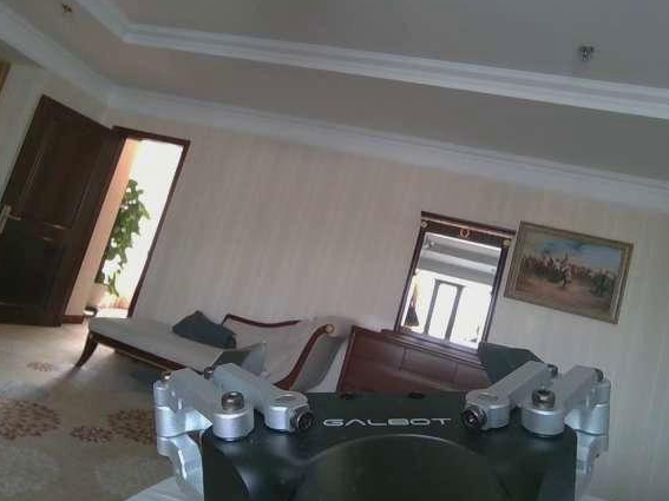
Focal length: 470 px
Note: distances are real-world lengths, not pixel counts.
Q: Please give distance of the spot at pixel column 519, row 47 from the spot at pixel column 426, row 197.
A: ~141 centimetres
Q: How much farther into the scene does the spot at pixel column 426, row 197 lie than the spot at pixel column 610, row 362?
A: ~51 centimetres
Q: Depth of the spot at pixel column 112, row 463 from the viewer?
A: ~209 centimetres
